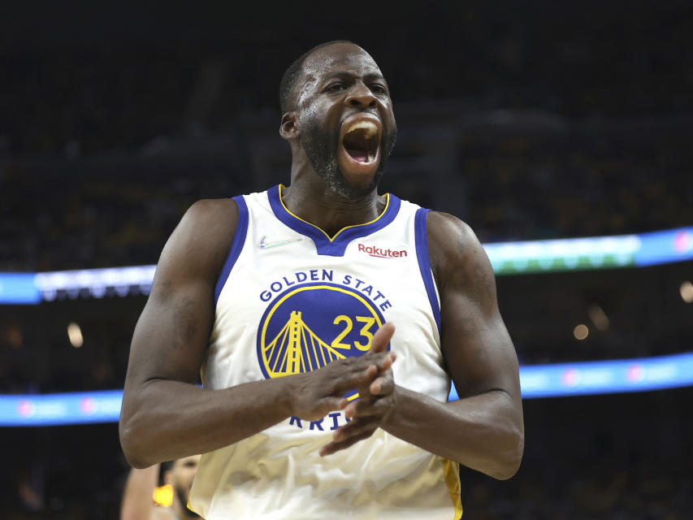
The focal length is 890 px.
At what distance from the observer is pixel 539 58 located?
2350 cm

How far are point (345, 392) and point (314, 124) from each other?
0.87 metres

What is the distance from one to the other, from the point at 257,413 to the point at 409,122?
17240 millimetres

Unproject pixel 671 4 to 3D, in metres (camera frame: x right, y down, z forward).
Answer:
(8.63, -6.79, 23.74)

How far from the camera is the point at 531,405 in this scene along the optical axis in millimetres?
20324

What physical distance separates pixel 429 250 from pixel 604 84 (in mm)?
21796

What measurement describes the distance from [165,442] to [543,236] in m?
14.8

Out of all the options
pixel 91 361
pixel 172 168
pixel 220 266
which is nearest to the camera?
pixel 220 266

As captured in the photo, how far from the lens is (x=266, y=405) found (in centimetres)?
197

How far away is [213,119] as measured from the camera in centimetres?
2223

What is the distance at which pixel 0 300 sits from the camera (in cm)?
1583

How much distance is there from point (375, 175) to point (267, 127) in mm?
16120

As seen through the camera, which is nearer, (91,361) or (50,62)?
(91,361)

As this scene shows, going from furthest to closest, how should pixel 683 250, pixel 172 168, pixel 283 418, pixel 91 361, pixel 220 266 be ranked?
pixel 172 168, pixel 91 361, pixel 683 250, pixel 220 266, pixel 283 418

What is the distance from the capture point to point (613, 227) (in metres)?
16.9

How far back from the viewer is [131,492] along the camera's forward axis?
172 inches

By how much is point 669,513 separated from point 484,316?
591 inches

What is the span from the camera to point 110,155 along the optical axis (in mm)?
22355

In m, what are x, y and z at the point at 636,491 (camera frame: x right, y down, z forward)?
(5.61, 4.47, 17.29)

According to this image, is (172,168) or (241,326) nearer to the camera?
(241,326)

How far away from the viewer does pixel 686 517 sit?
1549 centimetres

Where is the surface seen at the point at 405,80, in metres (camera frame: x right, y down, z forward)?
(1.48, -4.47, 22.17)
